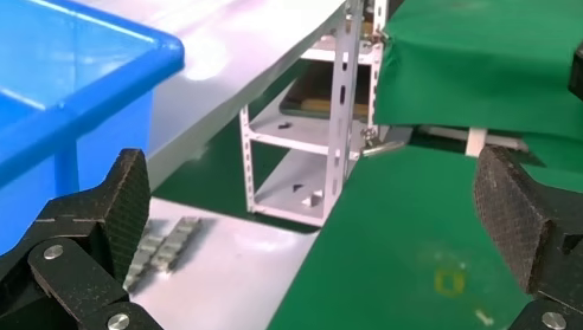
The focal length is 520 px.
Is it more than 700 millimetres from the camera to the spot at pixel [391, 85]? yep
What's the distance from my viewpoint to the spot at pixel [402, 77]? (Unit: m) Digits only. 1.348
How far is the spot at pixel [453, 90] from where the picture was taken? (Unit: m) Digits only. 1.328
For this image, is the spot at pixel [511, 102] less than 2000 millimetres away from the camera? yep
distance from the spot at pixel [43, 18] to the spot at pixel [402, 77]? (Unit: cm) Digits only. 116.7
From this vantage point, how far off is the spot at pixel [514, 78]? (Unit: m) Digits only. 1.270
